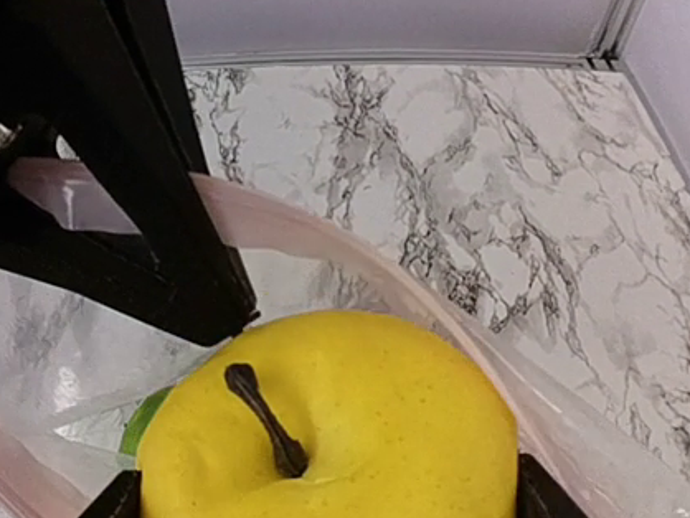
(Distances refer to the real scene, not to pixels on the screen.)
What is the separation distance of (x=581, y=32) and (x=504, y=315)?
1.468 feet

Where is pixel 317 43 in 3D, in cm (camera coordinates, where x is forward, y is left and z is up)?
(65.4, 3.1, 26.0)

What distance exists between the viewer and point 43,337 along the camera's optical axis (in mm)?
405

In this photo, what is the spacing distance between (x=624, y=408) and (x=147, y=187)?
0.428m

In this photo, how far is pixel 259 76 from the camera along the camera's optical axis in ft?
1.894

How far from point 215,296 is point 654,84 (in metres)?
0.677

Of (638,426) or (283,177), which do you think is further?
(283,177)

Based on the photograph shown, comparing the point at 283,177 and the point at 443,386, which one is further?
the point at 283,177

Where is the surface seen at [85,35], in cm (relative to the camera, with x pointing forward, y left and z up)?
(8.0, 4.2, 3.6)

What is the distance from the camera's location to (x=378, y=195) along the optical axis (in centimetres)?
50.3

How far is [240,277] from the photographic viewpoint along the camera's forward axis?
0.115 meters

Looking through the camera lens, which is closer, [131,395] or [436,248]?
[131,395]

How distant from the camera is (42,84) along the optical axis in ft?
0.255

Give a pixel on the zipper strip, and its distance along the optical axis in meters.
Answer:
[339,249], 0.106 meters

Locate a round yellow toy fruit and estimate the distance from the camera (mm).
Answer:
(330, 464), 81 mm

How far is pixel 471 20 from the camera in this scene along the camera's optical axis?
2.114 ft

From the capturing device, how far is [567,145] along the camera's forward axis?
0.554 metres

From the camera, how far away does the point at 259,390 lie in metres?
0.091
